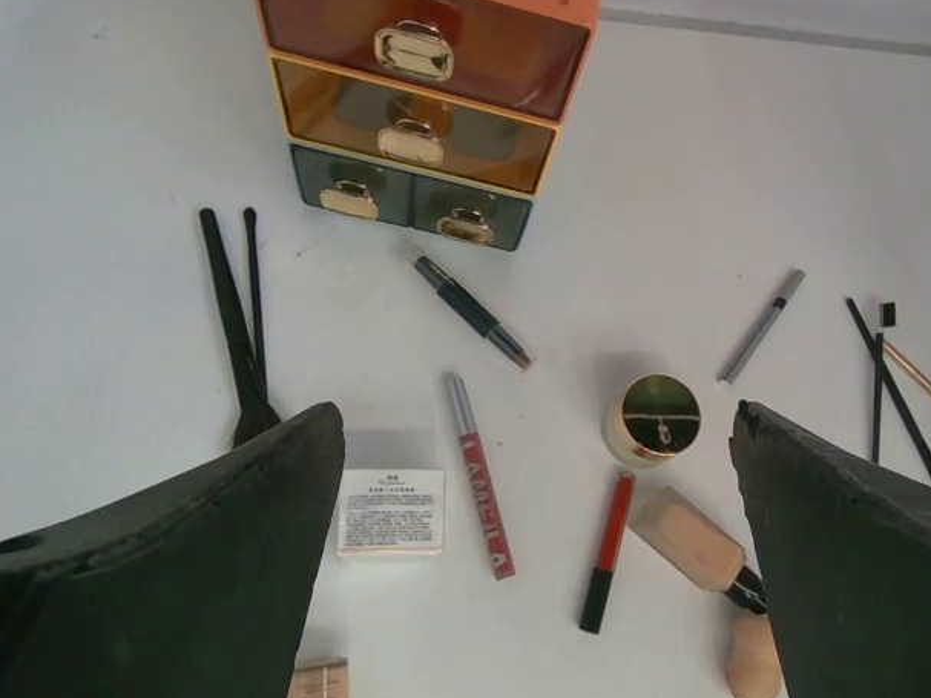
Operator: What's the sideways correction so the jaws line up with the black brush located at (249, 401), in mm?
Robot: That's 183 mm to the left.
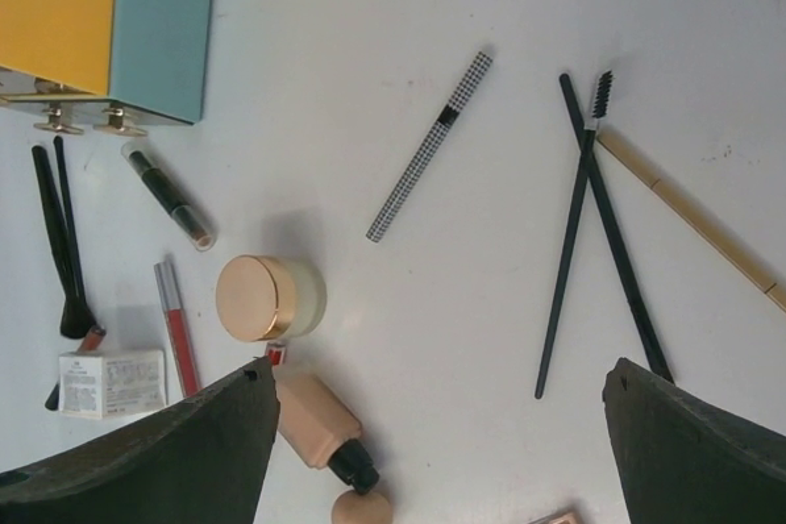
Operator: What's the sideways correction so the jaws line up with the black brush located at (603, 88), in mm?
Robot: That's 80 mm to the right.
